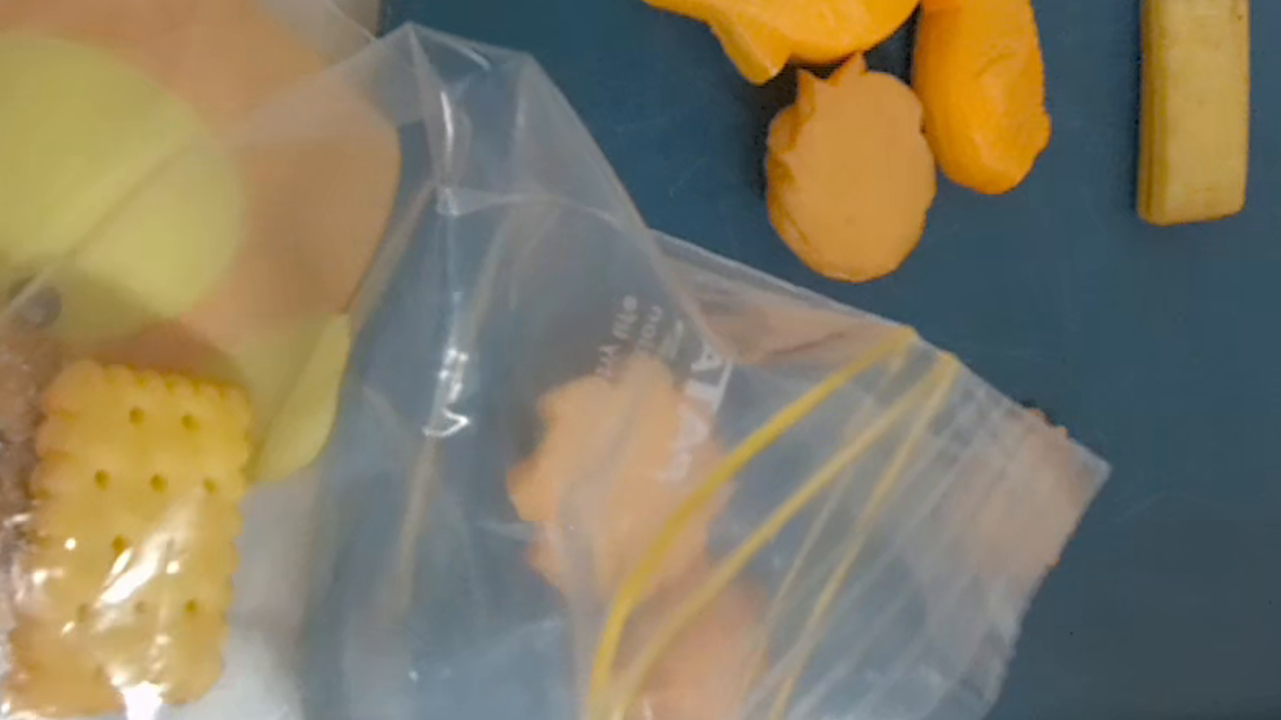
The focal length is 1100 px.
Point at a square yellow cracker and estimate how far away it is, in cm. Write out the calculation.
Pixel: (138, 443)
Endpoints: (114, 710), (152, 373)
Size in pixels = √((152 − 114)² + (710 − 373)²) = 339 px
Real size ≈ 4.9 cm
Depth = focal length × real size ÷ size in pixels = 1100 × 4.9 ÷ 339 = 15.9 cm
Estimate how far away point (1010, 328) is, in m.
0.262
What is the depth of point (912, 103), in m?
0.222
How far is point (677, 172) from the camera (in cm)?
21.4
